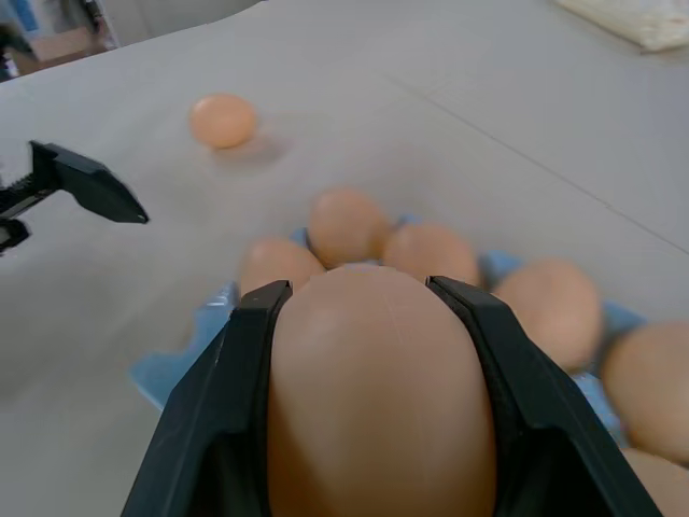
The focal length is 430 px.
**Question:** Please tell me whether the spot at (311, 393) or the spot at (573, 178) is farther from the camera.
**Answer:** the spot at (573, 178)

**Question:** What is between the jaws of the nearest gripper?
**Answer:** A brown egg

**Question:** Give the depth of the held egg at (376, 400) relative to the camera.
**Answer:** approximately 2.3 inches

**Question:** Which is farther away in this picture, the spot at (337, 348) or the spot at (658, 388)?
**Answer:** the spot at (658, 388)

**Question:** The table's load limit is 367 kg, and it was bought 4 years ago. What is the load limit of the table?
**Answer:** 367 kg

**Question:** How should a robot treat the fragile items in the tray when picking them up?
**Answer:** Gently, without squeezing hard

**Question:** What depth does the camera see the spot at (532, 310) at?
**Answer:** approximately 6.5 inches

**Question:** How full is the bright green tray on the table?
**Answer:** The tray is blue, not green

